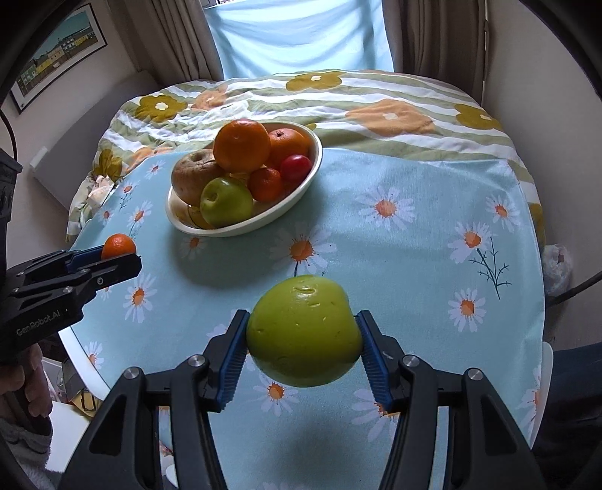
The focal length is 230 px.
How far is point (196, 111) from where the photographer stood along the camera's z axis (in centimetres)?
92.7

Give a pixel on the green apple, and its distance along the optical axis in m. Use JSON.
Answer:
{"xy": [304, 332], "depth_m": 0.089}

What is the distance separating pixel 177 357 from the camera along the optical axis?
0.604ft

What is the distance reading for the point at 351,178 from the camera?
25.0 centimetres

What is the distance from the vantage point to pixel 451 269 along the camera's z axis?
0.583 feet

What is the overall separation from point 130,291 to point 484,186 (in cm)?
46.9

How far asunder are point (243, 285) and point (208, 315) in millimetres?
44

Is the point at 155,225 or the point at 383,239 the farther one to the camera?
the point at 155,225

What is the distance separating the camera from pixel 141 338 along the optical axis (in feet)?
0.655

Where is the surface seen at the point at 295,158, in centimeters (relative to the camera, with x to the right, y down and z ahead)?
(-0.6, -10.2, 22.1)

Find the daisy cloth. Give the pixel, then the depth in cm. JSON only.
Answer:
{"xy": [414, 241], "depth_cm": 19.8}

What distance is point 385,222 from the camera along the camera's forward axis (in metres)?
0.214

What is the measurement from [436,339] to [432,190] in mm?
163

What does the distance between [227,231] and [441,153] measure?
58.2 centimetres

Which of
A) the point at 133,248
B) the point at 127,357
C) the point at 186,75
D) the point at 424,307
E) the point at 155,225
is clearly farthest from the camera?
the point at 186,75

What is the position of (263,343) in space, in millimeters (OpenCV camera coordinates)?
(-16, 37, 94)

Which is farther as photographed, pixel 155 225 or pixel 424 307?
pixel 155 225

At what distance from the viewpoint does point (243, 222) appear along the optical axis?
0.198 meters

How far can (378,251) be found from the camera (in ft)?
0.658
